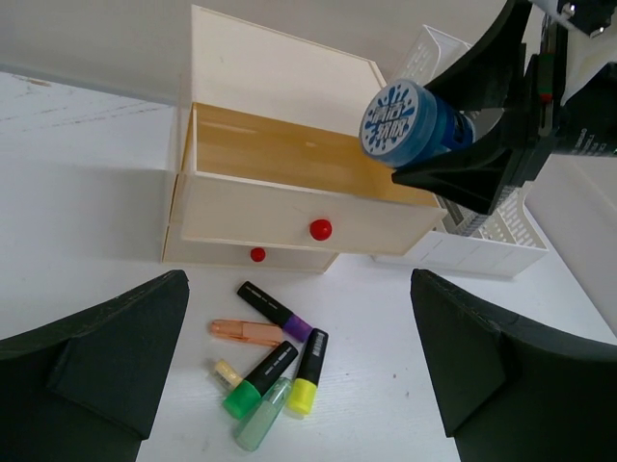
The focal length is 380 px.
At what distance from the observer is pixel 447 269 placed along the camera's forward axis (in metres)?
0.669

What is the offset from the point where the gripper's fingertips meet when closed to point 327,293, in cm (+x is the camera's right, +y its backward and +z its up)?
(2.8, -38.7, -6.4)

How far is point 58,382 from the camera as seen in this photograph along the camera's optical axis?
0.248ft

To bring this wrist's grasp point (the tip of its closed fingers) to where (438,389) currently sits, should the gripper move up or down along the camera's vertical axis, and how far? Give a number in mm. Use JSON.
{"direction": "down", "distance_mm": 33}

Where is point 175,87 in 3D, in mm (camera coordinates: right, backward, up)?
(-238, -658, 263)

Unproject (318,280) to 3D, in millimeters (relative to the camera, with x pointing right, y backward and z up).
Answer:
(10, -544, -63)

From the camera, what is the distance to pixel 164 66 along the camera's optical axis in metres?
0.625

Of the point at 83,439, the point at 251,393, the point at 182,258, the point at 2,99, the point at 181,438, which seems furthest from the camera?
the point at 2,99

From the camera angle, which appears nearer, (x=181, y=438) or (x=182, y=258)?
(x=181, y=438)

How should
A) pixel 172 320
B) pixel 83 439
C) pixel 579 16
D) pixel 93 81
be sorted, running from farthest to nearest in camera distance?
pixel 93 81 > pixel 579 16 > pixel 172 320 > pixel 83 439

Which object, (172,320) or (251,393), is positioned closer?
(172,320)

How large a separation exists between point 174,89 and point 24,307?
43.9 cm

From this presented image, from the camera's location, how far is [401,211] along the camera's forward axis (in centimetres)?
32.7

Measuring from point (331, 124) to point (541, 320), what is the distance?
58.7cm

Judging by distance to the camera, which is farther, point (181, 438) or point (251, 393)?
point (251, 393)

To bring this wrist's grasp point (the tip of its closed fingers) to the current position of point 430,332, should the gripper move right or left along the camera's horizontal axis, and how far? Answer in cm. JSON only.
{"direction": "right", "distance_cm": 4.6}

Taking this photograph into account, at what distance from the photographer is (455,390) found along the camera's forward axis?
0.104 meters

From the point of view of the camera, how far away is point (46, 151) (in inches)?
19.65

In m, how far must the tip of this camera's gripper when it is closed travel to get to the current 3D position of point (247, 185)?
0.138

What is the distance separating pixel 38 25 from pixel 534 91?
0.662 metres

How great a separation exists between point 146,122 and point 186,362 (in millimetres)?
399

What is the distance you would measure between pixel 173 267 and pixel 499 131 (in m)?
0.392

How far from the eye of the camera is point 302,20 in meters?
0.604

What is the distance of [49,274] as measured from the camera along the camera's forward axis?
0.405 m

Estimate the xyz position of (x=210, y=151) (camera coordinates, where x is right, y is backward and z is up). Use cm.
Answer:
(-9.6, -35.7, 8.1)

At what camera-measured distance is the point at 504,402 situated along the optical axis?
0.252 feet

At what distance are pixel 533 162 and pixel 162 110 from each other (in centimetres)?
58.9
